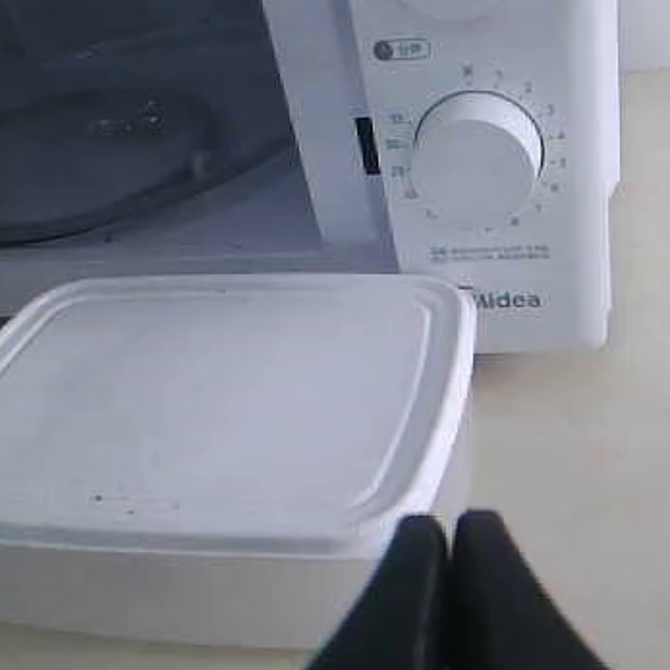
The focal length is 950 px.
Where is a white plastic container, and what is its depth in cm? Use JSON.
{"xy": [172, 458], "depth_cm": 30.2}
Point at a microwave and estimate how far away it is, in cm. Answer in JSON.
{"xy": [91, 87], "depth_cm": 58.7}
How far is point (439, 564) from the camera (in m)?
0.10
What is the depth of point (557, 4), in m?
0.30
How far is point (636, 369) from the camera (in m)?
0.40
